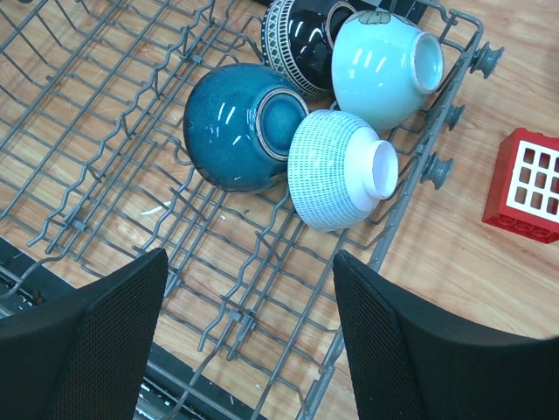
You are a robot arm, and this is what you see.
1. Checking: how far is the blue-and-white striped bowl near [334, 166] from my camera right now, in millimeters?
The blue-and-white striped bowl near [334, 166] lies at roughly 300 mm from the camera.
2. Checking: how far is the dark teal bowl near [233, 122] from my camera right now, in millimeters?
The dark teal bowl near [233, 122] lies at roughly 303 mm from the camera.
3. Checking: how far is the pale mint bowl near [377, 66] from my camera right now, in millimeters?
The pale mint bowl near [377, 66] lies at roughly 328 mm from the camera.
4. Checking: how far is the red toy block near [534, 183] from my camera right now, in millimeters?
The red toy block near [534, 183] lies at roughly 357 mm from the camera.
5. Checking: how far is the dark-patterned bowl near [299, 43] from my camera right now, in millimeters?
The dark-patterned bowl near [299, 43] lies at roughly 347 mm from the camera.
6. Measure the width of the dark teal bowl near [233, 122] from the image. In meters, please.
The real-world width of the dark teal bowl near [233, 122] is close to 0.096 m.
